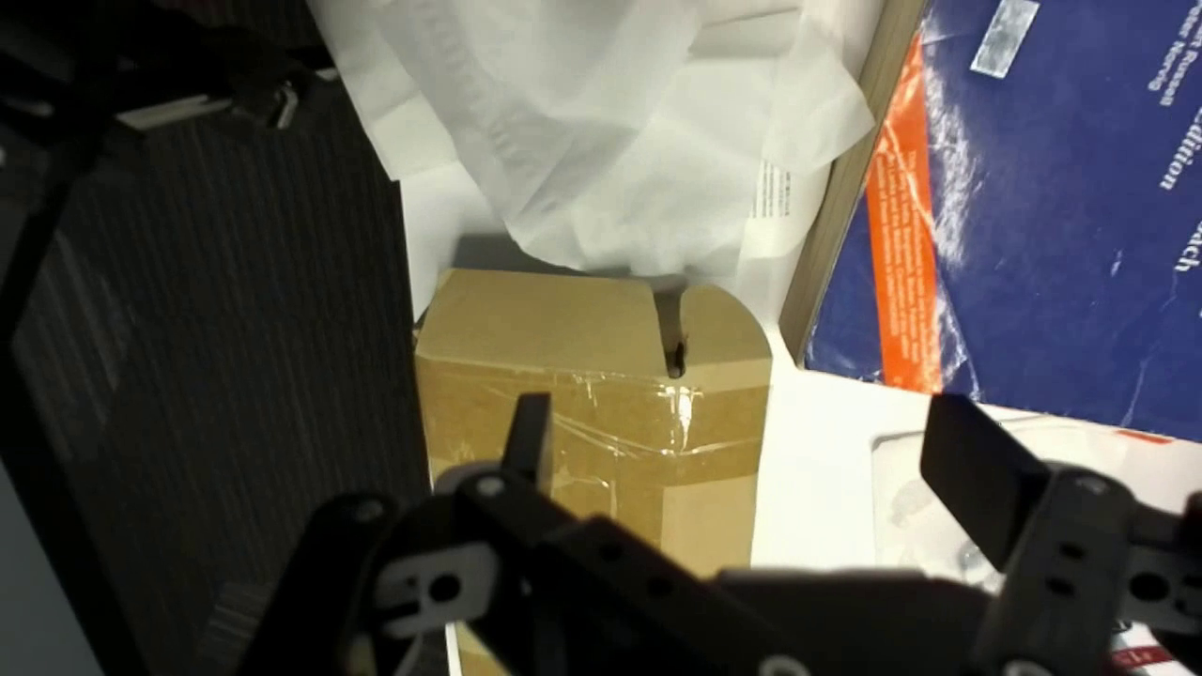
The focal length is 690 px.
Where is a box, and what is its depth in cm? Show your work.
Location: (601, 422)
Edges: (419, 399), (761, 436)
Size in the image = √((761 − 419)² + (436 − 399)²) = 344 px
Actual size ≈ 15.6 cm
Depth = focal length × actual size / size in the image = 690 × 15.6 / 344 = 31.3 cm
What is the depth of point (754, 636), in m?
0.074
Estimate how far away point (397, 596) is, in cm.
10.8
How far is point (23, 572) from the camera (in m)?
1.470
